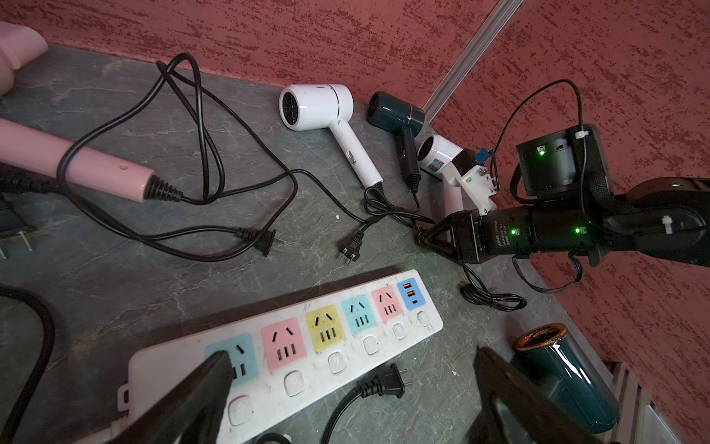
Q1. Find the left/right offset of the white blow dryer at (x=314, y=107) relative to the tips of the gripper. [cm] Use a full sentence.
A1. In the left-right direction, the white blow dryer at (x=314, y=107) is displaced from the claw by 6.0 centimeters left.

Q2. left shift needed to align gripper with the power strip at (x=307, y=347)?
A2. Yes

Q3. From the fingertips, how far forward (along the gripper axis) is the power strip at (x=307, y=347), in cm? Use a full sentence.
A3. Projected onto the approach axis, the distance from the fingertips to the power strip at (x=307, y=347) comes to 9.0 centimeters.

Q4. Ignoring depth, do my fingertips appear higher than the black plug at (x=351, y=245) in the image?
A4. No.

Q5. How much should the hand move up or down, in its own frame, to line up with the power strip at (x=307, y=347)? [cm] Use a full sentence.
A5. The gripper's vertical error to the power strip at (x=307, y=347), expressed in its own frame, is 10.9 centimeters down.

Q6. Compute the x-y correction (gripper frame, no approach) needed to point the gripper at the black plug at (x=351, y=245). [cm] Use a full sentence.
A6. The sideways and vertical offset from the gripper's axis to the black plug at (x=351, y=245) is 0.1 centimeters left and 9.0 centimeters down.

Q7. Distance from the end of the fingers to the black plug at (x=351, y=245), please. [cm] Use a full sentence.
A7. The black plug at (x=351, y=245) lies roughly 23.8 centimeters from the fingertips.

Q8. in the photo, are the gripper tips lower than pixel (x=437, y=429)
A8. No.

